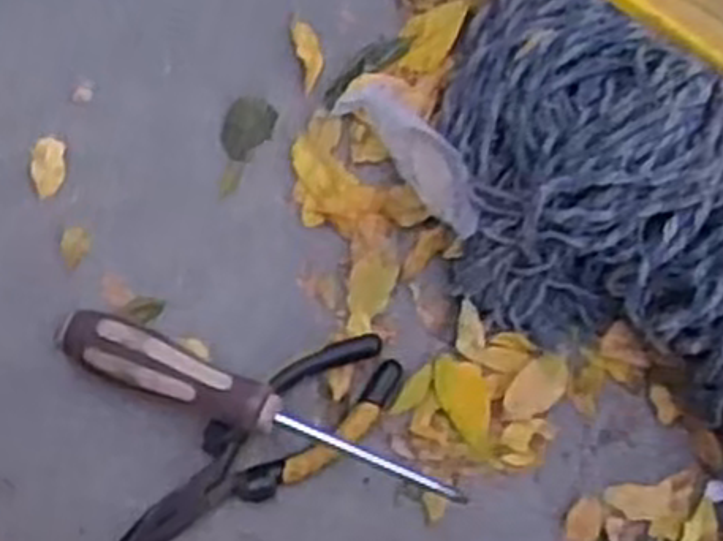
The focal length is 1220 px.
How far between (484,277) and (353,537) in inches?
5.66

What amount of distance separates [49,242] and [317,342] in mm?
148

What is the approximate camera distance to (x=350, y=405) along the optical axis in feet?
1.996

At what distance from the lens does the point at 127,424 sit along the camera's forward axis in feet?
1.977

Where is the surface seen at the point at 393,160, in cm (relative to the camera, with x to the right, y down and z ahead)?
(1.6, -5.6, 62.2)

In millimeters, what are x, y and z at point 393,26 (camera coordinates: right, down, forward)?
(16, -129, 651)

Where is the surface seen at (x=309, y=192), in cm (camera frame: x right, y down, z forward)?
(-2.7, -4.0, 63.0)

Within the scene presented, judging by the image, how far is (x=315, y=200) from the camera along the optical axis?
24.75 inches

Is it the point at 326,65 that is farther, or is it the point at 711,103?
the point at 326,65

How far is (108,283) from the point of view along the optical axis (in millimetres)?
621

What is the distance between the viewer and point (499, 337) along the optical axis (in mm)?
616

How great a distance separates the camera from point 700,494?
61.1 cm

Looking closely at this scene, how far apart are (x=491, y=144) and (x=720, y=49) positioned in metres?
0.114

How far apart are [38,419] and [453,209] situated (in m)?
0.234

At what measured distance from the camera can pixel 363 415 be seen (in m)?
0.604

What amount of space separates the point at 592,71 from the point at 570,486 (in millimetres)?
202

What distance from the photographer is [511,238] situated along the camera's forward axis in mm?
587

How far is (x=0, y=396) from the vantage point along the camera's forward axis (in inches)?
23.88

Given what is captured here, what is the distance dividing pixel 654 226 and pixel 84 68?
301 millimetres
